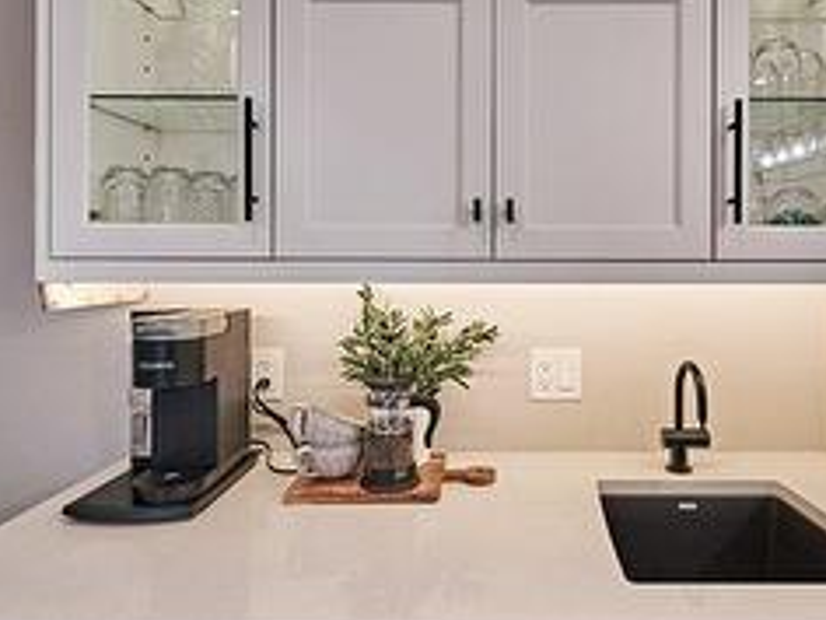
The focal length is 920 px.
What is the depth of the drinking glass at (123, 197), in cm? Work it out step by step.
Edge pixels: (122, 164), (122, 223)
Physical size ≈ 10.1 cm
Size in pixels = 223 - 164 = 59 px
Depth = focal length × physical size / size in pixels = 920 × 10.1 / 59 = 157.5 cm
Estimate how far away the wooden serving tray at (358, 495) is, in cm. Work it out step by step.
Edge pixels: (285, 486), (496, 475)
Physical size ≈ 38.5 cm
Size in pixels = √((496 - 285)² + (486 - 475)²) = 211 px
Depth = focal length × physical size / size in pixels = 920 × 38.5 / 211 = 167.9 cm
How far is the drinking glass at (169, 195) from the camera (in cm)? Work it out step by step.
Edge pixels: (166, 166), (166, 224)
Physical size ≈ 10.0 cm
Size in pixels = 224 - 166 = 58 px
Depth = focal length × physical size / size in pixels = 920 × 10.0 / 58 = 158.6 cm
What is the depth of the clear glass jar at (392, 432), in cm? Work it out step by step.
Edge pixels: (388, 383), (388, 493)
Physical size ≈ 20.2 cm
Size in pixels = 493 - 383 = 110 px
Depth = focal length × physical size / size in pixels = 920 × 20.2 / 110 = 168.9 cm
